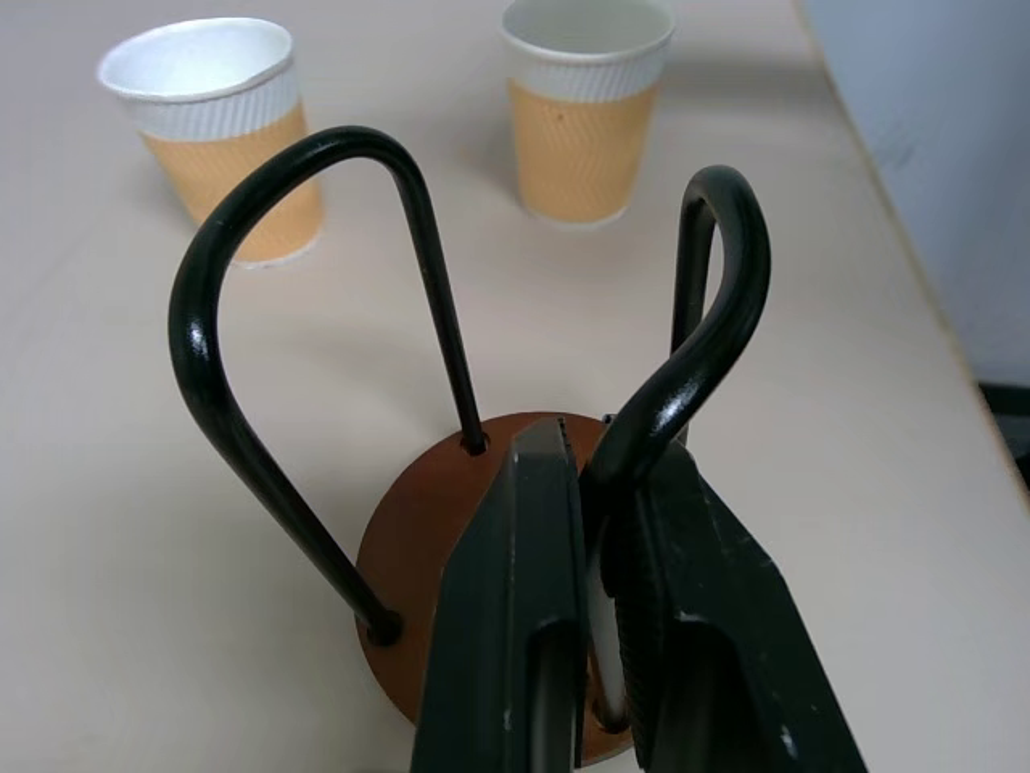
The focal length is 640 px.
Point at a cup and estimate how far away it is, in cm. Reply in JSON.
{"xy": [585, 57], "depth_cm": 23.9}
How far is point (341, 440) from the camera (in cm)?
22.7
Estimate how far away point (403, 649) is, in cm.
17.4
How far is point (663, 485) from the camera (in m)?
0.072
